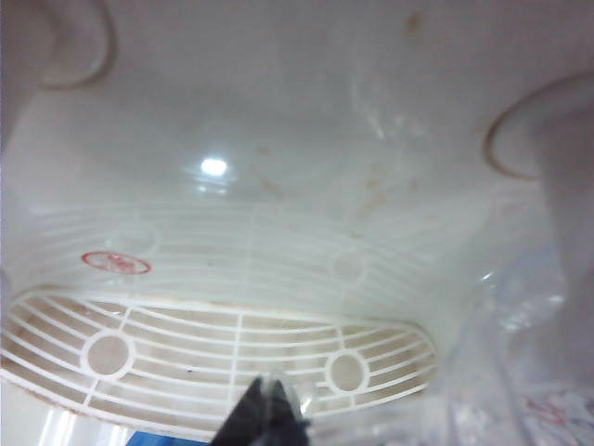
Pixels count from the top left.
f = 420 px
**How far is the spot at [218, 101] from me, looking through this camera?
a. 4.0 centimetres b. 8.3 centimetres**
b

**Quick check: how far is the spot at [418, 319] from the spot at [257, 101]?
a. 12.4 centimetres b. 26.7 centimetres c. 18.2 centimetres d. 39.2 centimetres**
c

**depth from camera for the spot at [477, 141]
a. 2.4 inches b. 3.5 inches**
b

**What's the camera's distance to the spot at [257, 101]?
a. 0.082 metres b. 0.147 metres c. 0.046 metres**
a

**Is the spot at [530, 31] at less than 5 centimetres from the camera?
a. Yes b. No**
b

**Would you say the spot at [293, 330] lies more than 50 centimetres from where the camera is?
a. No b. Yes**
a

